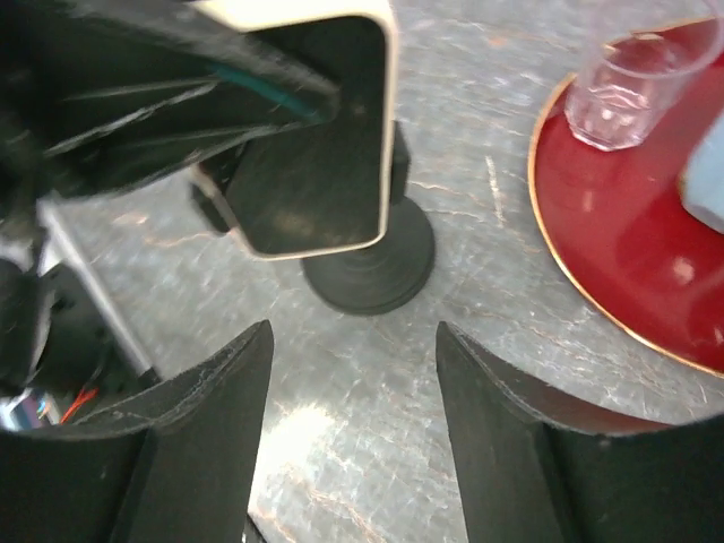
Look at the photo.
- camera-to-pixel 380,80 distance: 14 centimeters
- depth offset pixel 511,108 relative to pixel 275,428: 6 centimeters
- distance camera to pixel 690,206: 32 centimeters
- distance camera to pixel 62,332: 34 centimeters
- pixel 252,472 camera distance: 12 centimeters
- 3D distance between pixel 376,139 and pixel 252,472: 11 centimeters
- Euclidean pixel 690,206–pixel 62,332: 48 centimeters
